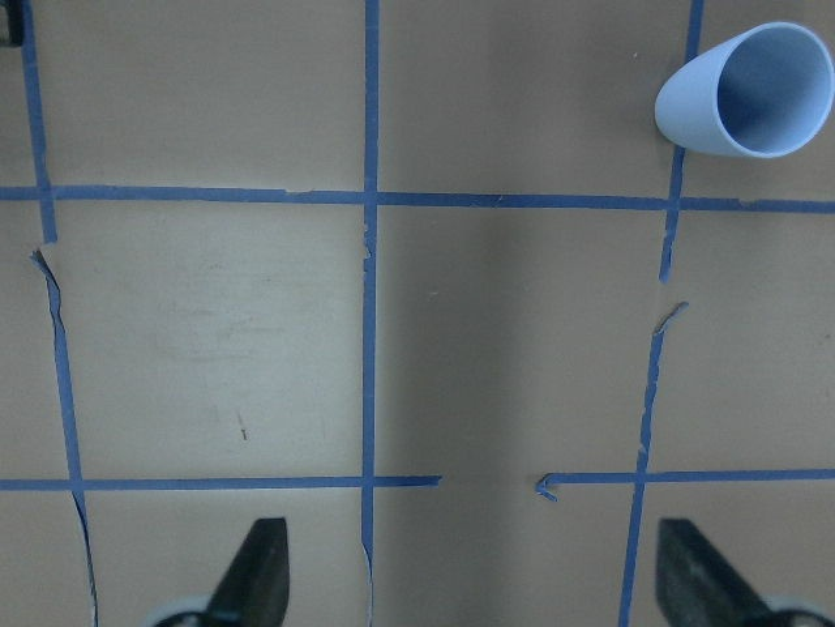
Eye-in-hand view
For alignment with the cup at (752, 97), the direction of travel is right.
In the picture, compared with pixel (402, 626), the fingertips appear higher.
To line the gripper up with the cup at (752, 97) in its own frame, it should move 8.8in right and 7.2in up.
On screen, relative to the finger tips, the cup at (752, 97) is higher.
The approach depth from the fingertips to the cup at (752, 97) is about 11.8in.
